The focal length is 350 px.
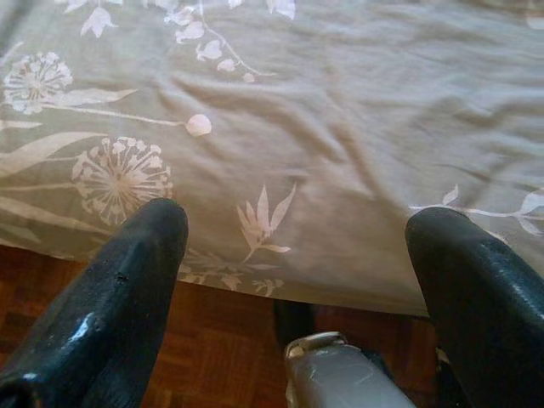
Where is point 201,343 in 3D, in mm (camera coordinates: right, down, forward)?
(-140, 278, 684)

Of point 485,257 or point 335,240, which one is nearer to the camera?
point 485,257

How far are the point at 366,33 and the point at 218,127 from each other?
15.8cm

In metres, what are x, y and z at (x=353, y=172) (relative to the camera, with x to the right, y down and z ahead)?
(0.066, -0.026, 0.277)

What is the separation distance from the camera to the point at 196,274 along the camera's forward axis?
1.311 feet

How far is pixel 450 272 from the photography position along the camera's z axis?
0.08 metres

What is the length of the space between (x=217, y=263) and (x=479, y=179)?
23.8 cm

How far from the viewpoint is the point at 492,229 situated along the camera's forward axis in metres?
0.27

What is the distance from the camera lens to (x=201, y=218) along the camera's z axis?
28.5 centimetres

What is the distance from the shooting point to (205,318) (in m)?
0.69

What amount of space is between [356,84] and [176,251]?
25.1 centimetres

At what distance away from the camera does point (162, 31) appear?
0.31m

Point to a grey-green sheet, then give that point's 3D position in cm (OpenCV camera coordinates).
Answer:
(340, 102), at (5.8, -8.6, 28.8)

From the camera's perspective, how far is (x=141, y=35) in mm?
305

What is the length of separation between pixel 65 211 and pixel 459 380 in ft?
1.03

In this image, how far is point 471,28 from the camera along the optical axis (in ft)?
1.00

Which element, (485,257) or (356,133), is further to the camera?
(356,133)
